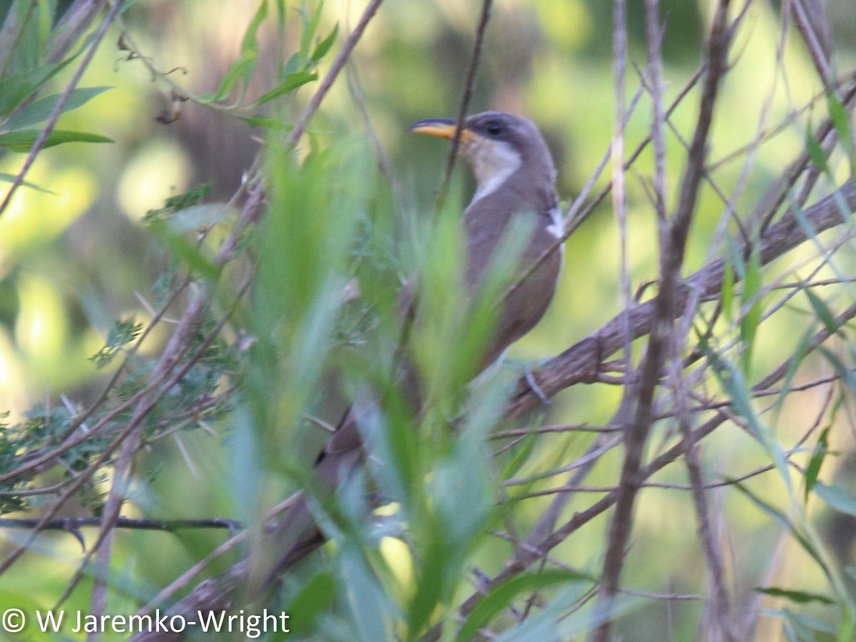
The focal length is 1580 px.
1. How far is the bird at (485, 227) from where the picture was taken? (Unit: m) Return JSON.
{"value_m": 0.589}
